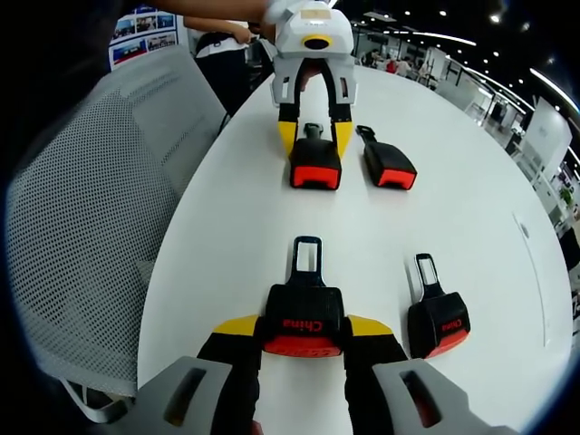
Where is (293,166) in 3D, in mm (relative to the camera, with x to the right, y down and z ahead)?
(-3, -57, 182)

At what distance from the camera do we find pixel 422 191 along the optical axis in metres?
0.210

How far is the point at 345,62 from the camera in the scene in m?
0.159

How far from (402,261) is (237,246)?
0.488 feet

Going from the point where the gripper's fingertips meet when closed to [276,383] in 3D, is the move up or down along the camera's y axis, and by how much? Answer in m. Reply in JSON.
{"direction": "down", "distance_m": 0.048}

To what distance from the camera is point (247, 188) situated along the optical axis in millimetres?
201

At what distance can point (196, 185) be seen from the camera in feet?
0.672

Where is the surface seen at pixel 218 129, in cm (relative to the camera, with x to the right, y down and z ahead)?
(-13.7, -16.9, 29.0)

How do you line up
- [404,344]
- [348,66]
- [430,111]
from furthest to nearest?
[430,111] > [348,66] > [404,344]

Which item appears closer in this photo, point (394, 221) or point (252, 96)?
point (394, 221)

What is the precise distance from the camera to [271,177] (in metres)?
0.212

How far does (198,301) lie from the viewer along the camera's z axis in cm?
13.0

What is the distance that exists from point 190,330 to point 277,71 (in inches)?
10.55

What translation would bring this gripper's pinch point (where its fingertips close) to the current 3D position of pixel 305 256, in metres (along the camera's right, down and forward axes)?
(0.004, -0.036, 0.032)

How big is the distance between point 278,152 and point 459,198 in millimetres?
274

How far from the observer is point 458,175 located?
9.66 inches

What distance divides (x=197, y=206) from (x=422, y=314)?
23.0 centimetres

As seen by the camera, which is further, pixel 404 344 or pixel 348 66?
pixel 348 66

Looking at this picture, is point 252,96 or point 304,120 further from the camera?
point 252,96

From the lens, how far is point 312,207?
18.8 centimetres

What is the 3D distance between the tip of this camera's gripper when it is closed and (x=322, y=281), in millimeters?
26

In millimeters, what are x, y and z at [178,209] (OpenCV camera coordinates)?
(-131, -16, 183)

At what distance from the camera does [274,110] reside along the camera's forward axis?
1.099 feet

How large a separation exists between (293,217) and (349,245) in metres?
0.058

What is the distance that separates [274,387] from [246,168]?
8.85 inches

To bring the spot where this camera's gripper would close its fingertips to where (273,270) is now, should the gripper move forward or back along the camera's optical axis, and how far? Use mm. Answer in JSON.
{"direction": "forward", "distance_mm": 24}

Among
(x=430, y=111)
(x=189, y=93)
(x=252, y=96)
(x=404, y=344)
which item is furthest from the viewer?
(x=430, y=111)
